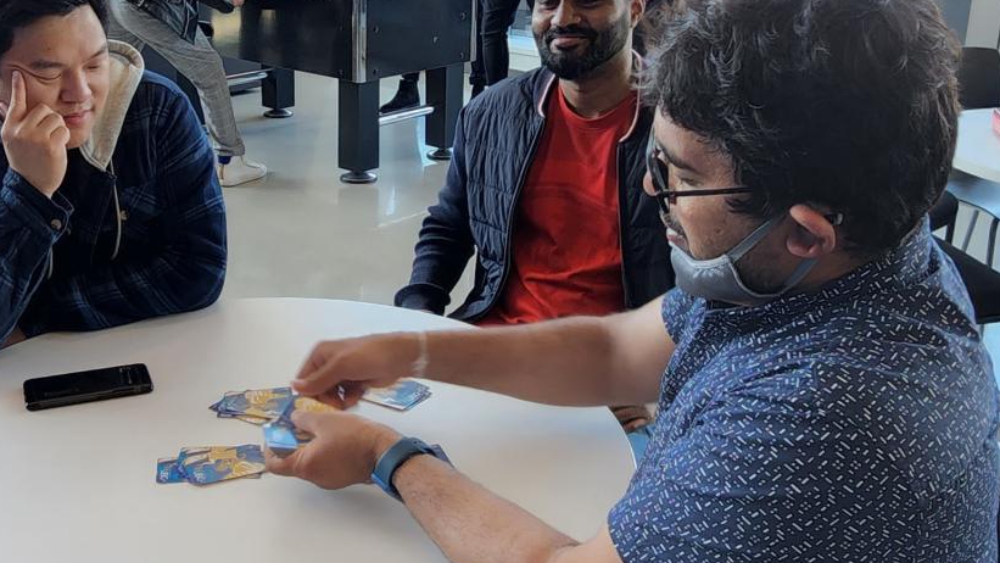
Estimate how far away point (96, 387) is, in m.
1.500
